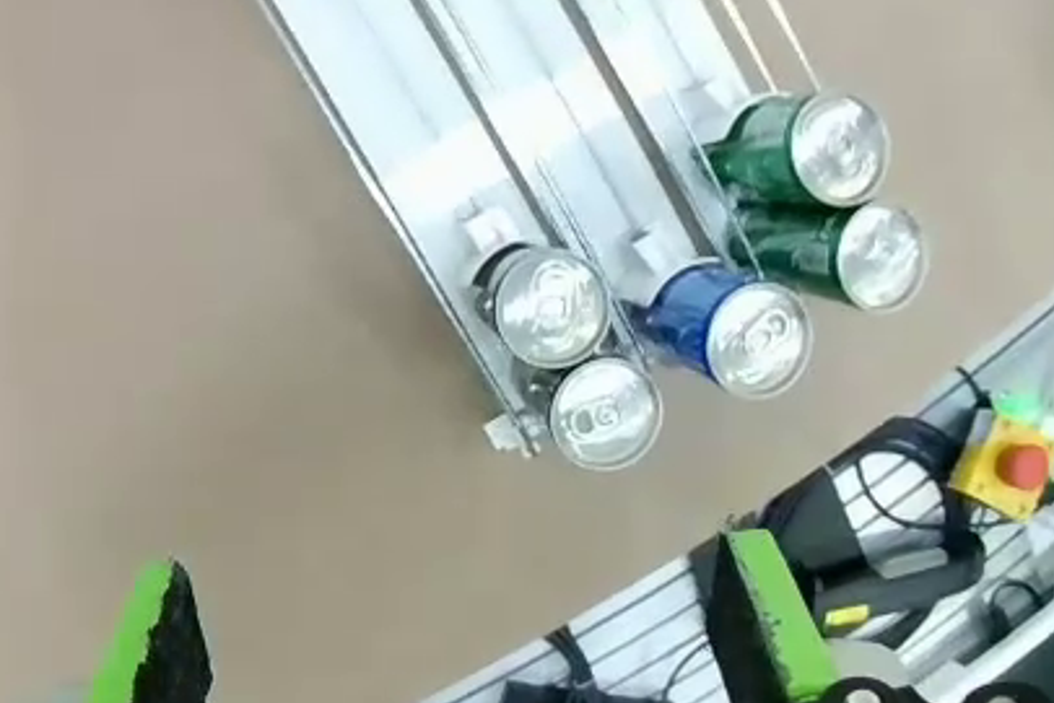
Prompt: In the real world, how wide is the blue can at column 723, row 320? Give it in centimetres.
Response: 4.9 cm

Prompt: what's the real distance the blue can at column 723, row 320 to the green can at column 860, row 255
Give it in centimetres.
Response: 7.5 cm

